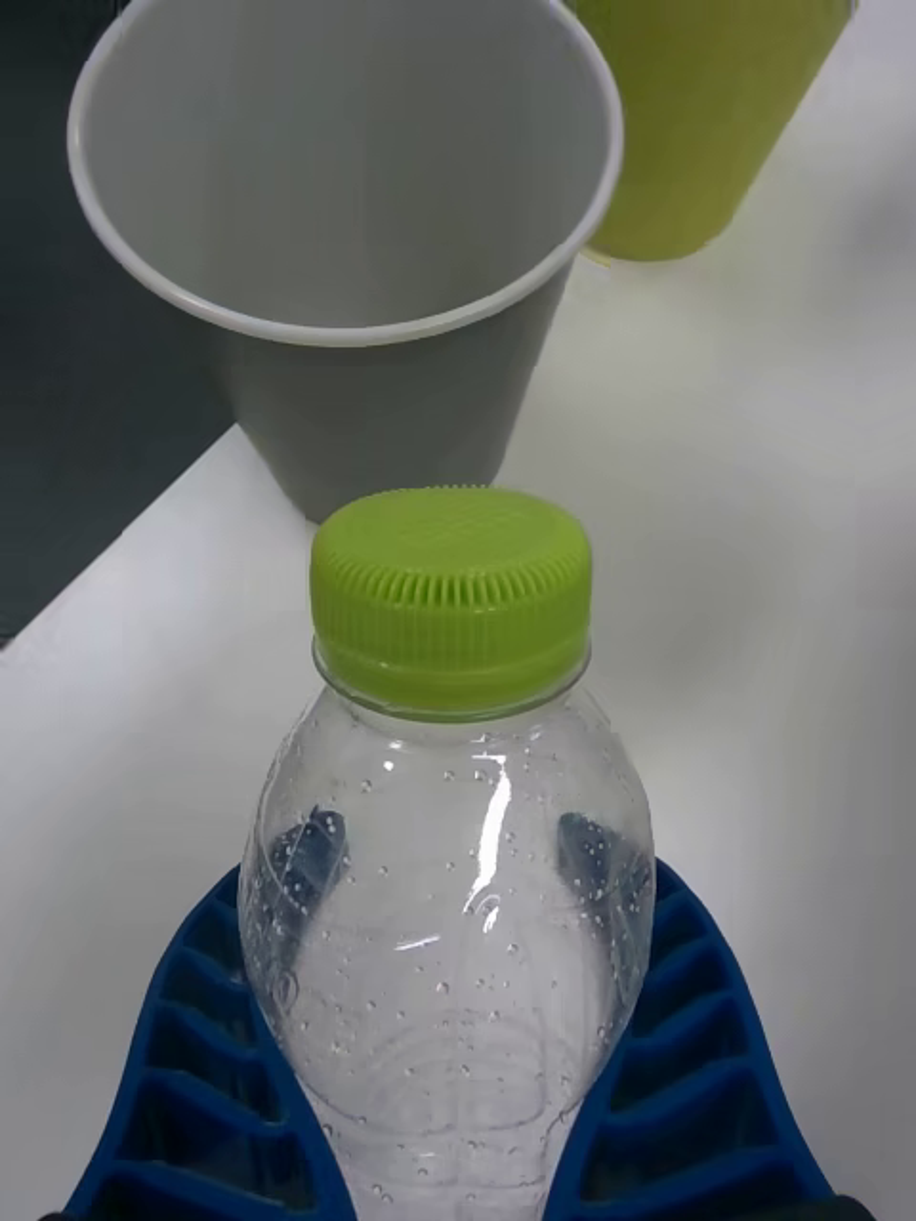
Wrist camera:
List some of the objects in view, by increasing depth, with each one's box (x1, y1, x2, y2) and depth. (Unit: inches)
yellow-green cup: [569, 0, 857, 259]; 16.2 in
gray cup: [69, 0, 622, 521]; 16.8 in

